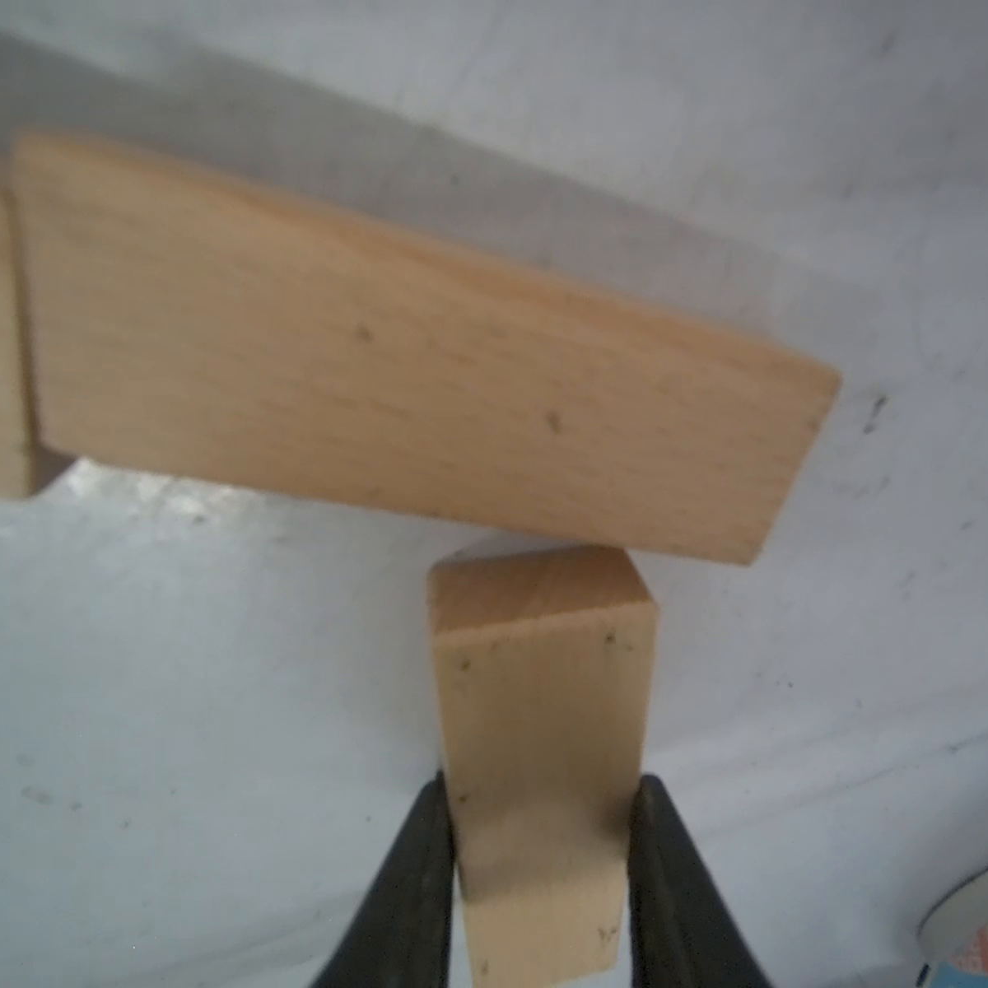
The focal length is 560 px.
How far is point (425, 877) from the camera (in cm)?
7.2
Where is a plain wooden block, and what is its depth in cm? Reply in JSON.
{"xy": [543, 626], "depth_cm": 7.0}
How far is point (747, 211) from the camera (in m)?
0.061
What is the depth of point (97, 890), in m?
0.092
